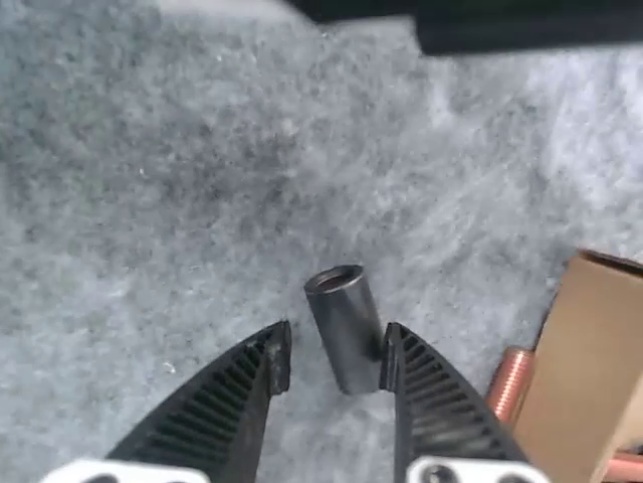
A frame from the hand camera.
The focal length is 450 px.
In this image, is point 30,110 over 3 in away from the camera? Yep
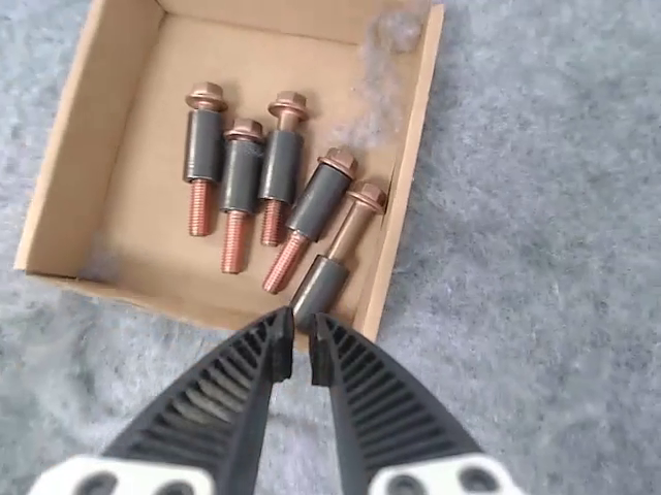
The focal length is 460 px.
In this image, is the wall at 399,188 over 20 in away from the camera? Nope
